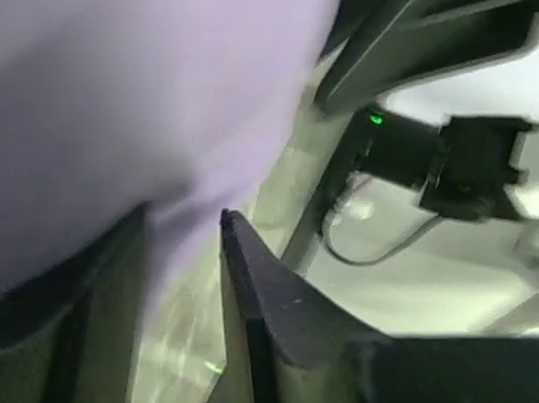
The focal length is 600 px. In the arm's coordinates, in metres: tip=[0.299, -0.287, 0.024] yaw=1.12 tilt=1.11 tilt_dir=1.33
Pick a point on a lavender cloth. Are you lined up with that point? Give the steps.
Lavender cloth: pixel (23, 9)
Spot straight below the gripper: (158, 212)
Offset right in the image ≈ -0.024 m
Offset up in the image ≈ 0.064 m
Image right, in the arm's axes = (cos(yaw), sin(yaw)) = (cos(1.12), sin(1.12)) = (0.436, 0.900)
Image up, in the arm's axes = (-sin(yaw), cos(yaw)) = (-0.900, 0.436)
Move = offset right * image right + offset up * image up = -0.024 * (0.436, 0.900) + 0.064 * (-0.900, 0.436) = (-0.068, 0.006) m
Target = tip + move = (0.299, -0.287) + (-0.068, 0.006) = (0.231, -0.281) m
Length of the move = sqrt((-0.068)^2 + 0.006^2) = 0.068 m
Lined up (within 0.02 m)? 0.068 >= 0.02, so no
